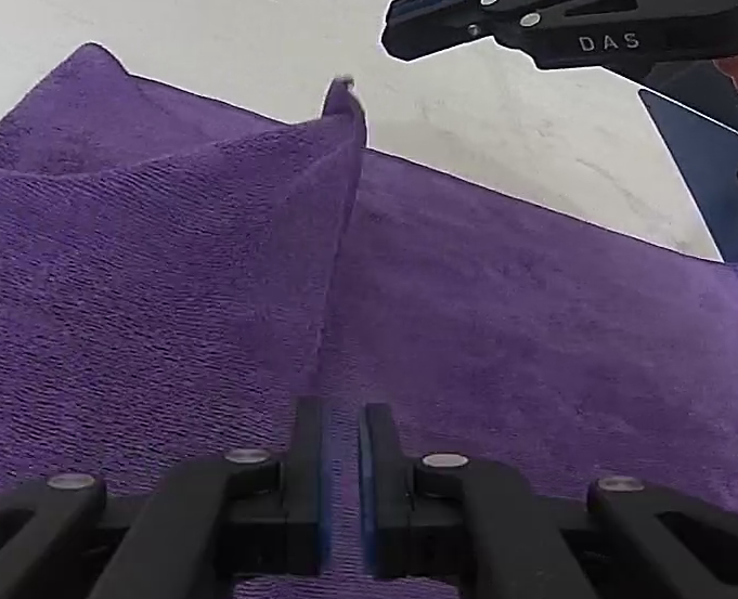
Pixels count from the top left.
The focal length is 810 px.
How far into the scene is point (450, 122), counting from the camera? ~49.5 cm.
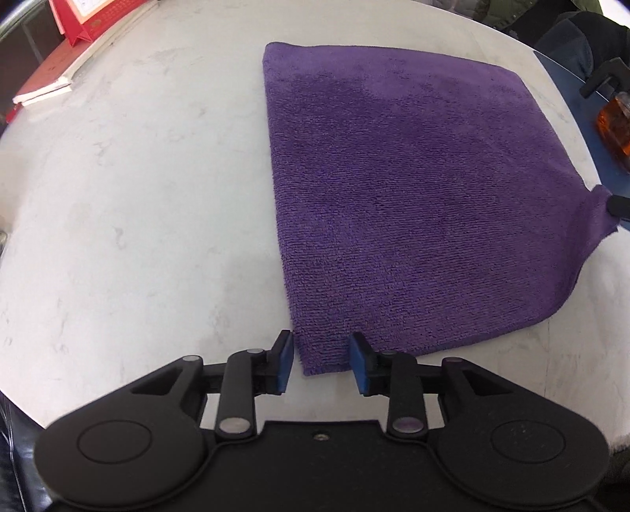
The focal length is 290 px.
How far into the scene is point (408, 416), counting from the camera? ~6.4 cm.
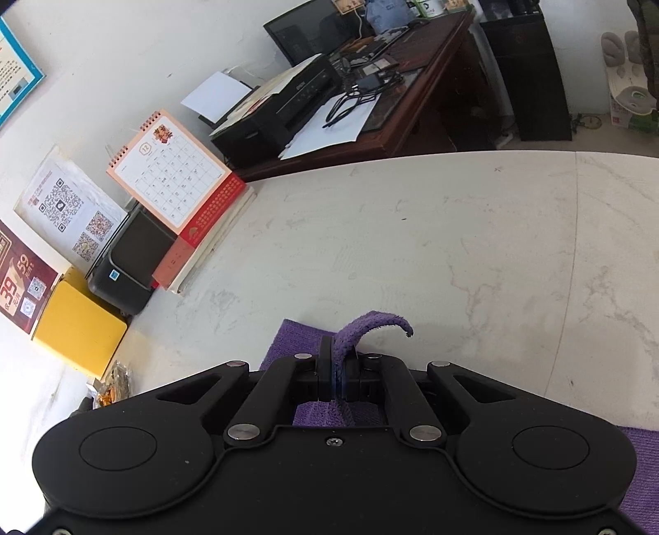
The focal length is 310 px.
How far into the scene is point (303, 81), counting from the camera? ~73.9 cm.
